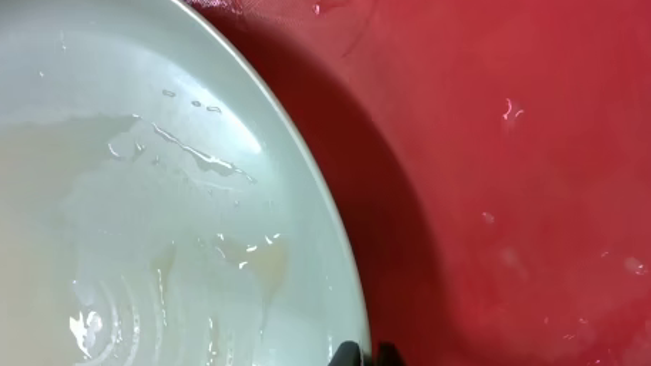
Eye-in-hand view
Does the point at 51,154 or the point at 319,275 sit farther from the camera? Answer in JSON. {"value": "point at 51,154"}
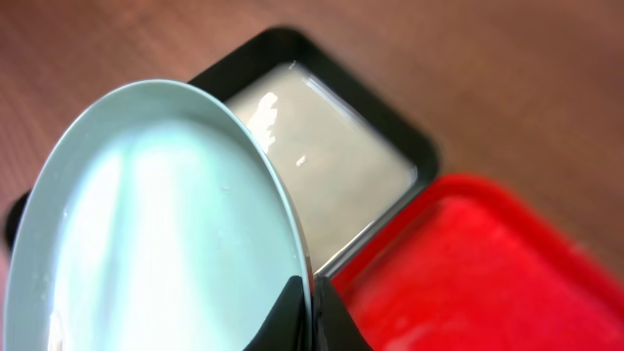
Does the point at 383,29 or the point at 520,203 sit farther from the camera? Answer in JSON. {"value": "point at 383,29"}
